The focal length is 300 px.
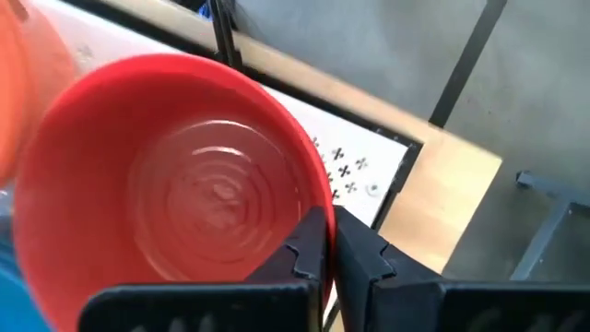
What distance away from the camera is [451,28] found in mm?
1079

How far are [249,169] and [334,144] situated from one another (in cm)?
17.4

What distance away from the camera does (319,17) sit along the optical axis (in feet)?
3.394

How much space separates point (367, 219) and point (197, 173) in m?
0.216

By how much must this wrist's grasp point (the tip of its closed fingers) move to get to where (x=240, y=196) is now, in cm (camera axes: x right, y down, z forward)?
(-3.9, -0.5, 3.2)

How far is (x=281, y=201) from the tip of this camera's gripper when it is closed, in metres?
0.037

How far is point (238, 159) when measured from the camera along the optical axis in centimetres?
13.8

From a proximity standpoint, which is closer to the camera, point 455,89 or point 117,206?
point 117,206

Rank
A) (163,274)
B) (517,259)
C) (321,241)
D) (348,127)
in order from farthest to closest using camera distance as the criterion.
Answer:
(517,259) > (348,127) > (163,274) > (321,241)

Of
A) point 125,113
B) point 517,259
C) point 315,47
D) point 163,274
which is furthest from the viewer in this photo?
point 517,259

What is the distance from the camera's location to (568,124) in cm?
113.6

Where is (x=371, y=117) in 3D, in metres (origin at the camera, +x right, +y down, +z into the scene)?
(0.075, -0.052, 0.311)

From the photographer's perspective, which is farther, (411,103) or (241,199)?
(411,103)

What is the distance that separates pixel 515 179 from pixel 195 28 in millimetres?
1289

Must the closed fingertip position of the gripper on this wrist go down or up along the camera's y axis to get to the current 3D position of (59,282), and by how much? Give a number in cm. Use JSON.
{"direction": "down", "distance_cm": 2.5}

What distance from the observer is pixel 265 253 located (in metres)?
0.145

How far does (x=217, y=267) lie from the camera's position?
145 mm

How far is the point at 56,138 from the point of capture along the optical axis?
111mm

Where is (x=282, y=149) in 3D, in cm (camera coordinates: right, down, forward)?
(-0.8, -0.8, 13.3)

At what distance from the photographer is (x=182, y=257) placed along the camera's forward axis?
14.5cm

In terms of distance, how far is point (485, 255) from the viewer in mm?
1199

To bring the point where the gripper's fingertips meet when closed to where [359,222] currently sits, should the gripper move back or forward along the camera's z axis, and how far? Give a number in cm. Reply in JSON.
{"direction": "back", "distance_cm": 2.1}

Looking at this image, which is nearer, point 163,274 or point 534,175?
point 163,274

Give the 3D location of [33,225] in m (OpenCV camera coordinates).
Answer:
(-0.098, 0.021, 0.109)

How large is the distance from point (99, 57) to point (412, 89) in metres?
1.027

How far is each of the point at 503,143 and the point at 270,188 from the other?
1263 mm

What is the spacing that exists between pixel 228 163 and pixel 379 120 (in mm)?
214
